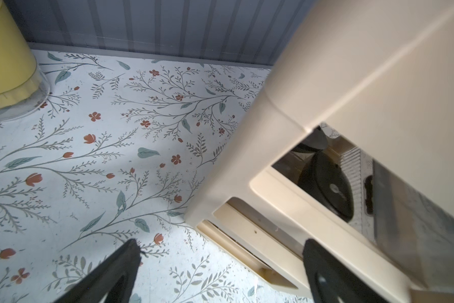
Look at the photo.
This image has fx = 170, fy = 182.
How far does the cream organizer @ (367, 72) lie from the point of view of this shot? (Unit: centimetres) 5.0
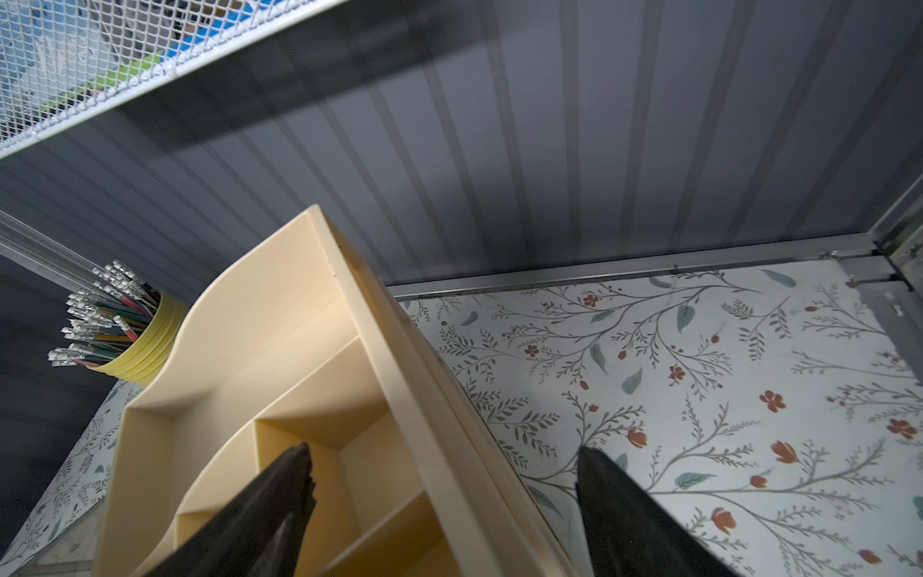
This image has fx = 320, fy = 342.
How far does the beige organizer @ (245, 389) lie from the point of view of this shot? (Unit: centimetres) 20.1
